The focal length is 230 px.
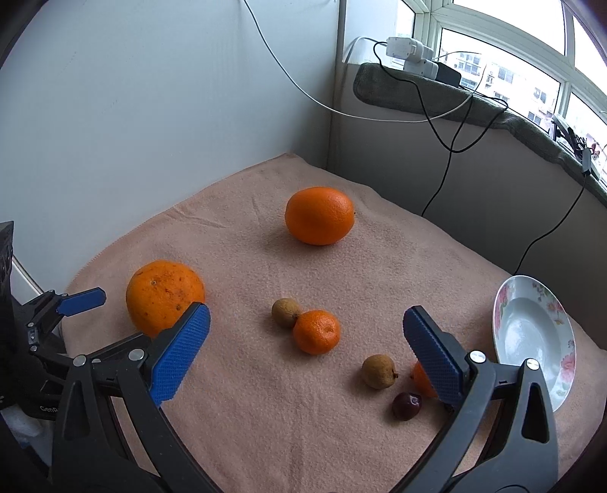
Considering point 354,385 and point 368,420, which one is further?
point 354,385

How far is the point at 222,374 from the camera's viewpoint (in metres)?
0.155

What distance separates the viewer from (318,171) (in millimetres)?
380

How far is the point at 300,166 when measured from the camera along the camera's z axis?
15.31 inches

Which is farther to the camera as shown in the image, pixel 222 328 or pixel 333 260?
pixel 333 260

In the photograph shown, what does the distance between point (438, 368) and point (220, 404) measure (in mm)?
154

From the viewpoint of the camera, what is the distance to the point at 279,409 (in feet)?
0.455

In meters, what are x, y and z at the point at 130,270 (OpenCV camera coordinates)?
(-0.203, 0.036, 0.215)

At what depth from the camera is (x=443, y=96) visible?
28.9cm

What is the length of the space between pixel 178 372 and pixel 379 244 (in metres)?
0.244

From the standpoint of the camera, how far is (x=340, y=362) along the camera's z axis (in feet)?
0.558

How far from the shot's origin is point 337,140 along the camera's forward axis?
1.618 feet

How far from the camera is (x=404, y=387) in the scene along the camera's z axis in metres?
0.151

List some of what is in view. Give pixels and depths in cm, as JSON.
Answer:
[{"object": "dark reddish-brown small fruit", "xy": [407, 406], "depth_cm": 12.7}, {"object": "brownish-tan little round fruit", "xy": [285, 312], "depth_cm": 18.2}, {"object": "small mandarin", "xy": [317, 332], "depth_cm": 16.3}, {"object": "peach-pink fleece towel", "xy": [266, 417], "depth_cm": 13.2}]

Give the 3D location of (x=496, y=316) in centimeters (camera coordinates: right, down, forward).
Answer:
(18.6, 7.5, 16.1)

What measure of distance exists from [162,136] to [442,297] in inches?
14.61

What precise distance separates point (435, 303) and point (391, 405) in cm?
11.5

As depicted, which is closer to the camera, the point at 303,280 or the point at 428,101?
the point at 303,280
